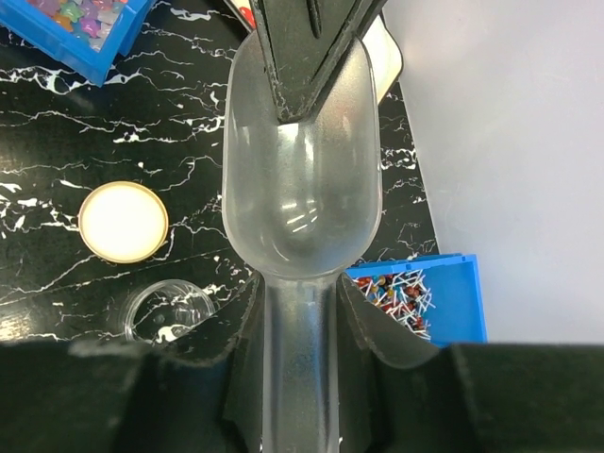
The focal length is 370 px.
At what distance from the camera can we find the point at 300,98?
0.146 m

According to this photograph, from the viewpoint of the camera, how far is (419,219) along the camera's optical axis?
27.28 inches

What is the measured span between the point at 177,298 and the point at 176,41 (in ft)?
1.025

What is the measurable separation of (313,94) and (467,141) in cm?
56.7

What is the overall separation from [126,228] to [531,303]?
0.612 meters

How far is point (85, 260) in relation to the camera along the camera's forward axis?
0.366 m

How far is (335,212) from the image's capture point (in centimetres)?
13.8

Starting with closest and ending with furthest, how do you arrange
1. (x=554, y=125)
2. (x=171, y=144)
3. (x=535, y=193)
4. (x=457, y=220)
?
(x=171, y=144) → (x=554, y=125) → (x=535, y=193) → (x=457, y=220)

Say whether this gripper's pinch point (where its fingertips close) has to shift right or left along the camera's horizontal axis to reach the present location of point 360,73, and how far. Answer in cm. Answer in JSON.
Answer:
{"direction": "right", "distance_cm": 2.4}

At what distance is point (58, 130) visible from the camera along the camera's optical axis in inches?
14.38

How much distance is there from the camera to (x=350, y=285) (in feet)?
0.408

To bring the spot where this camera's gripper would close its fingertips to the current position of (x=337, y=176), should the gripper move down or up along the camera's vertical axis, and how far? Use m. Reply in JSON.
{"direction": "up", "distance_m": 0.040}

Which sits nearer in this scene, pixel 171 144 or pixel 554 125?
pixel 171 144

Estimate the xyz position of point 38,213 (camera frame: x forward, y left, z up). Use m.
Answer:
(0.347, 0.254, 0.016)

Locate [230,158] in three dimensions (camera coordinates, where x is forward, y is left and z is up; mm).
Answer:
(145, 29, 28)

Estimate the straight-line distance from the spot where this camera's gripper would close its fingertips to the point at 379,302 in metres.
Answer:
0.458

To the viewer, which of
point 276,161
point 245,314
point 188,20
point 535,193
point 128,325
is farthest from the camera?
point 535,193

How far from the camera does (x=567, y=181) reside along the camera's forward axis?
0.528 m

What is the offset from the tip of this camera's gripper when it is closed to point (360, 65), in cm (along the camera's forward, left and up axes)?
(0.2, -2.5, 8.7)

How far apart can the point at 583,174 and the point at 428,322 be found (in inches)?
12.67

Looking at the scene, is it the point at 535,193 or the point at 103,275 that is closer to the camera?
the point at 103,275

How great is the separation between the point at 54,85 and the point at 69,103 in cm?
2.1

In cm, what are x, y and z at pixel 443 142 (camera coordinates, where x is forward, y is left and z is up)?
(66.9, -25.0, 15.9)

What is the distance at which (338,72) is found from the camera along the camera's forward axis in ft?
0.490

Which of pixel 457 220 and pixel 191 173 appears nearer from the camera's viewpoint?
pixel 191 173

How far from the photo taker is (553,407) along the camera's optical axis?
0.030m

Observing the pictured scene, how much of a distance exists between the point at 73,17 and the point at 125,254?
252mm
